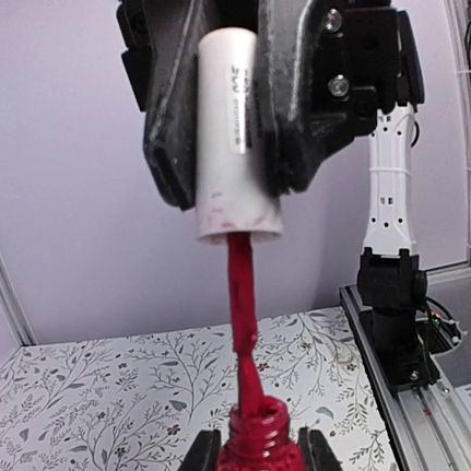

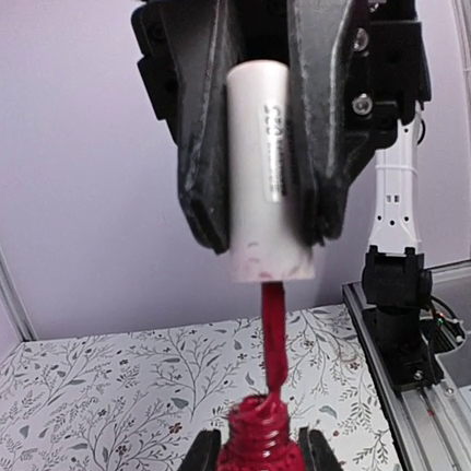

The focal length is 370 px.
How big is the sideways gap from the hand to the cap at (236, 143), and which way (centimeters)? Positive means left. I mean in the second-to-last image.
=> +0.4
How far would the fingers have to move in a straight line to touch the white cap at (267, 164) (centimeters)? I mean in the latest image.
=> 7.4
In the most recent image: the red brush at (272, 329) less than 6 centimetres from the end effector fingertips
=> Yes.
